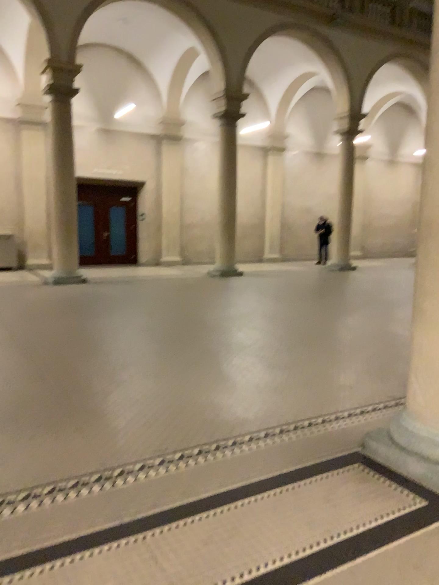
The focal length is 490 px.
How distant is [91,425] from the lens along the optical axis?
328 cm

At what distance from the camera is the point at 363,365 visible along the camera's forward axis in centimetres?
459

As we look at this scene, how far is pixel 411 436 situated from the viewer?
2812 mm

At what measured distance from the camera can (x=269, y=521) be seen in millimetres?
2264

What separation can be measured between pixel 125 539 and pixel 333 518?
96cm

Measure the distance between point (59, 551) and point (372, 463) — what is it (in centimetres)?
176

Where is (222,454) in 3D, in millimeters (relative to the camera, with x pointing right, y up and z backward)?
(19, -1007, -2906)

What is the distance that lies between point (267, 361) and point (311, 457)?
1.88 m

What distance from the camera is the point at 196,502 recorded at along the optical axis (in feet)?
7.87

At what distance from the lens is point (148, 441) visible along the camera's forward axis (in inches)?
121

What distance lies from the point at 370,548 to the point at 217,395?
6.31ft

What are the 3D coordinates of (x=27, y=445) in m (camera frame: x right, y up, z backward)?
(-1.16, -0.97, -2.97)

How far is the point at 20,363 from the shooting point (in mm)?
4484

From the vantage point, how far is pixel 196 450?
9.69ft

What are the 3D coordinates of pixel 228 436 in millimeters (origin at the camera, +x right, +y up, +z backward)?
(65, -974, -3154)

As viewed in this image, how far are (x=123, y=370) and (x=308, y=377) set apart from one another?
5.45 feet

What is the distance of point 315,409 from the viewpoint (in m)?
3.63

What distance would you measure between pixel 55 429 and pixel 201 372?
1.53 meters
